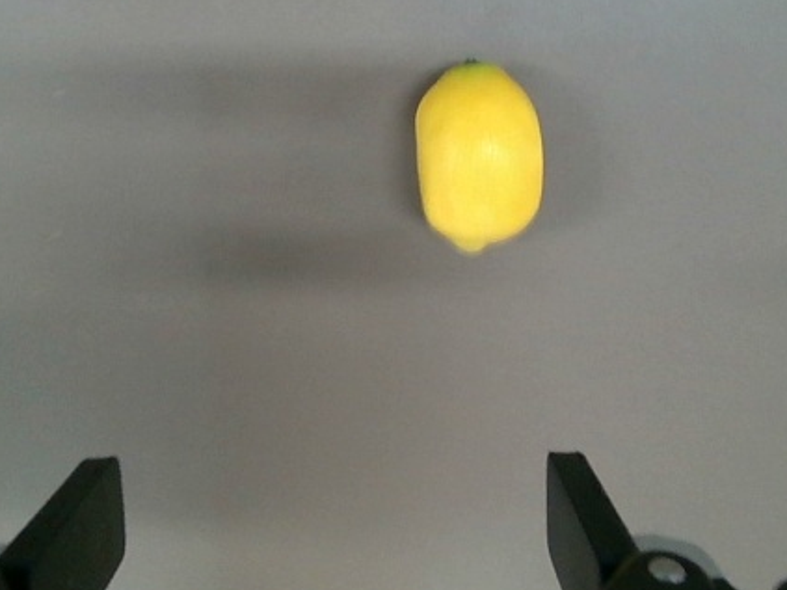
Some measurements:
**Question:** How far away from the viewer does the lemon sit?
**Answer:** Approx. 31.4 centimeters.

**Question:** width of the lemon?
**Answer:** Approx. 5.6 centimeters.

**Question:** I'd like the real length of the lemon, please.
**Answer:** Approx. 8.6 centimeters.

